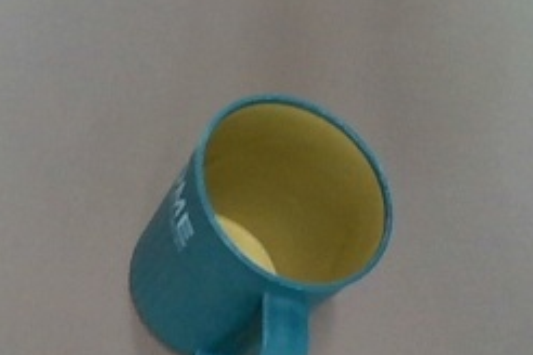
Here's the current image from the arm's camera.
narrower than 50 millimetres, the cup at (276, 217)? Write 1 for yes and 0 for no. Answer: 0
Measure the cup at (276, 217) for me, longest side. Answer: Around 4.5 inches.
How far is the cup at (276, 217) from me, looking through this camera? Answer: Around 14.6 inches.
